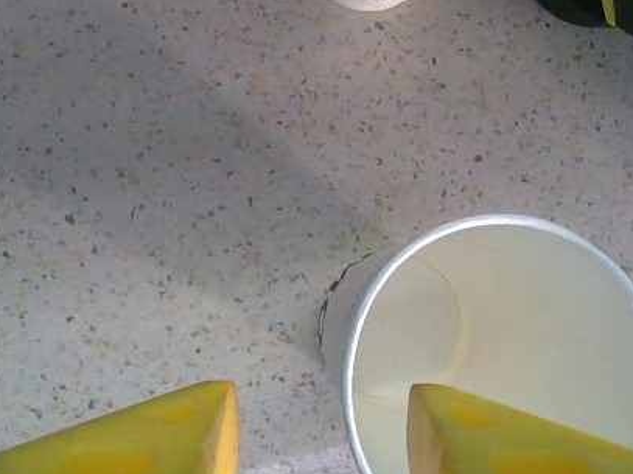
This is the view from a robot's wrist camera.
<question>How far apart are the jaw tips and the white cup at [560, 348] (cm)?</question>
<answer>Around 12.7 cm, I'd say.</answer>
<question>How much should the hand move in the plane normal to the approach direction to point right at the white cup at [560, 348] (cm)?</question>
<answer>Go 7.6 cm right and 5.9 cm down.</answer>
